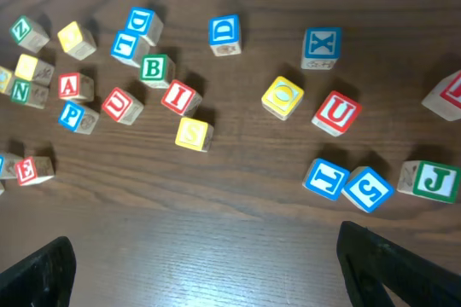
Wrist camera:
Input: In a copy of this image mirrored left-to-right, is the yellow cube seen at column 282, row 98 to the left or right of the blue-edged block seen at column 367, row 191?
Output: right
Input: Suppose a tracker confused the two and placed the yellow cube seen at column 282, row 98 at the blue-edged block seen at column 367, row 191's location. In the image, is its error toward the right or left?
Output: right
